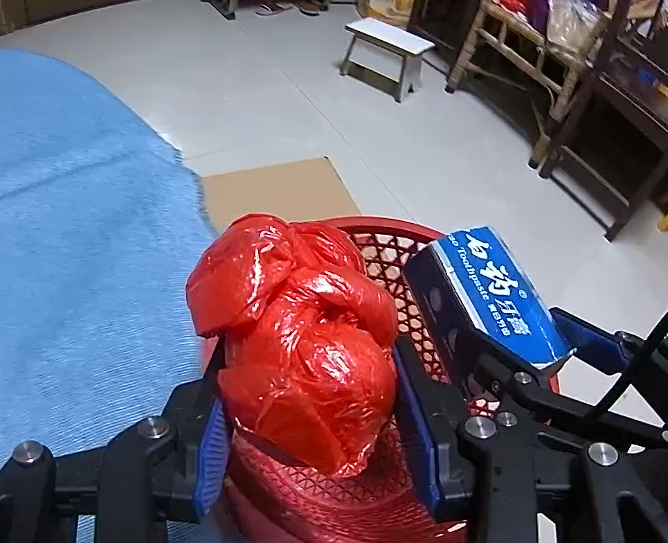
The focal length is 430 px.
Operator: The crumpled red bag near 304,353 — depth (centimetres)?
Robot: about 9.4 centimetres
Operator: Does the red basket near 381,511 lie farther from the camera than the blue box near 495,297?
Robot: yes
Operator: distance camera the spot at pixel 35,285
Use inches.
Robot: about 7.5 inches
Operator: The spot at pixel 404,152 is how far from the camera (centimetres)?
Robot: about 133.0 centimetres
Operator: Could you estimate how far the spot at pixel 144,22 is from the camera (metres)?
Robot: about 1.726 metres
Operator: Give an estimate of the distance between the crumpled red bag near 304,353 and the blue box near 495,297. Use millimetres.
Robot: about 130 millimetres
